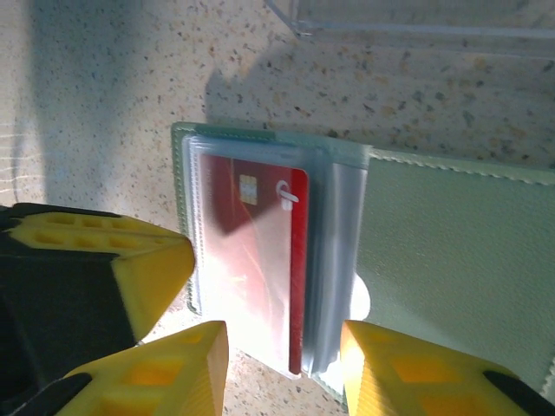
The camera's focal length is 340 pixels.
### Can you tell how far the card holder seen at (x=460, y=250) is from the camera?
9.4 centimeters.

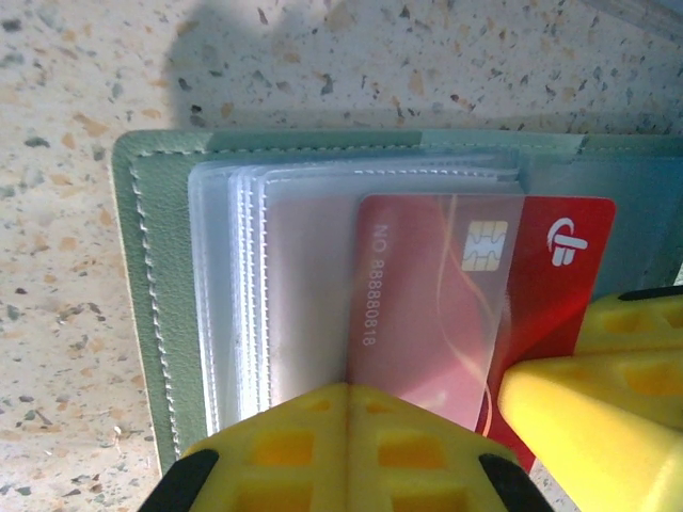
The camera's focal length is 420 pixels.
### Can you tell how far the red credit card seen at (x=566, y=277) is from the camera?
9.3 centimeters.

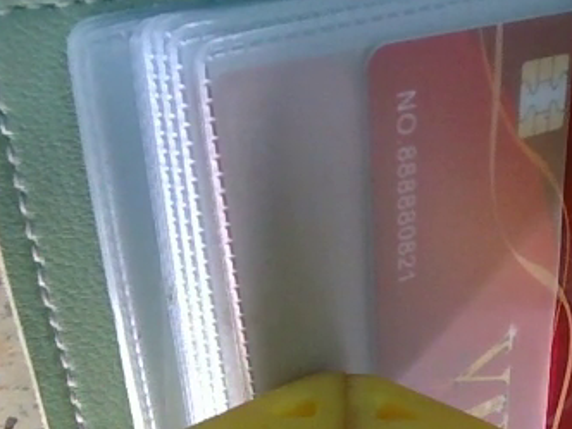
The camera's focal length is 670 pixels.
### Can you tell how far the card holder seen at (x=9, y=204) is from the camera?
7.2 centimeters.

